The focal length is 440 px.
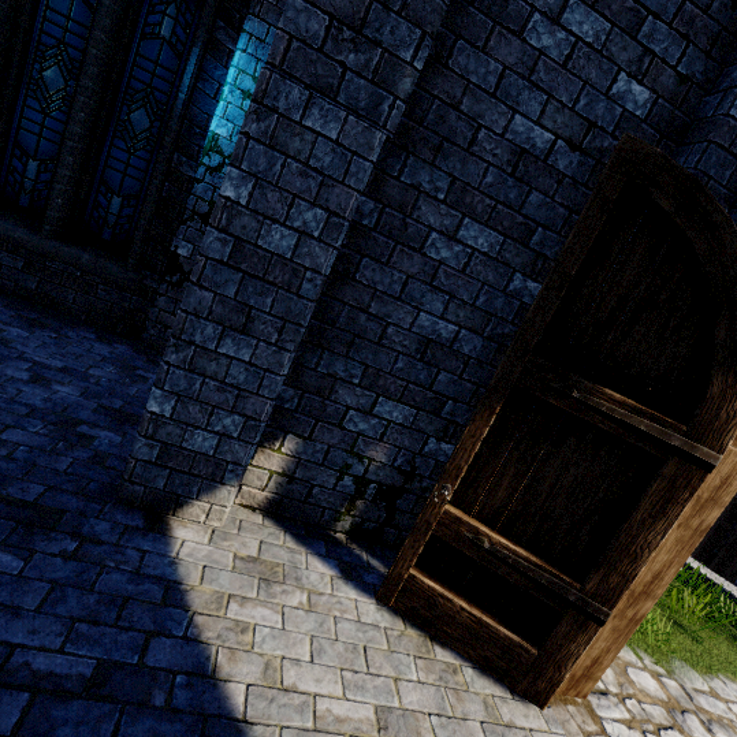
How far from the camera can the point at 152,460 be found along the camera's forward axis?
121 inches

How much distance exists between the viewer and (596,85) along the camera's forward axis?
3.06 metres

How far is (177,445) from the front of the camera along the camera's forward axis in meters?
3.06

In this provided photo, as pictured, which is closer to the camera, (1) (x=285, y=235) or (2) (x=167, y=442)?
(1) (x=285, y=235)

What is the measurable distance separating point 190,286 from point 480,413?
2053 mm

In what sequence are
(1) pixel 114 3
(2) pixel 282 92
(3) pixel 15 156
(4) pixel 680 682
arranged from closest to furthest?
(2) pixel 282 92
(4) pixel 680 682
(1) pixel 114 3
(3) pixel 15 156

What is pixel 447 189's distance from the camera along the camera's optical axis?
3111mm

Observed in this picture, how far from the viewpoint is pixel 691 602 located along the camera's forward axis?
5485 mm

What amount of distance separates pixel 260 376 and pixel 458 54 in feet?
8.20

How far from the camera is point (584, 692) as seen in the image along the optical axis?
11.0 feet

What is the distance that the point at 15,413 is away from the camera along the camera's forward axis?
3.52 m

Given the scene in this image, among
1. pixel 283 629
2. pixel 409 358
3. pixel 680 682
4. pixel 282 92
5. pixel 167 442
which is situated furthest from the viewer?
pixel 680 682

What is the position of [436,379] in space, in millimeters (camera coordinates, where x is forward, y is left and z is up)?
(3568, -554, -85)

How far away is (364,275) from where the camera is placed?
10.5ft

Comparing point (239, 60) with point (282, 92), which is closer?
point (282, 92)

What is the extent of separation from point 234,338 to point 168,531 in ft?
4.79

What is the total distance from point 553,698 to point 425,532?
1.57 metres

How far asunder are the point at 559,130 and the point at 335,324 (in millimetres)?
2111

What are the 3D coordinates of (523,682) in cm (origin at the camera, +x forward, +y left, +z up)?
(303, -106, -216)

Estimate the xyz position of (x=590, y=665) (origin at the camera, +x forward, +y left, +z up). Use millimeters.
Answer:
(3254, -1629, -2182)

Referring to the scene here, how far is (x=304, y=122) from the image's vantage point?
256 cm

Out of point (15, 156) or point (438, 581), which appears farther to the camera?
point (15, 156)

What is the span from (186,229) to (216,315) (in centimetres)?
314
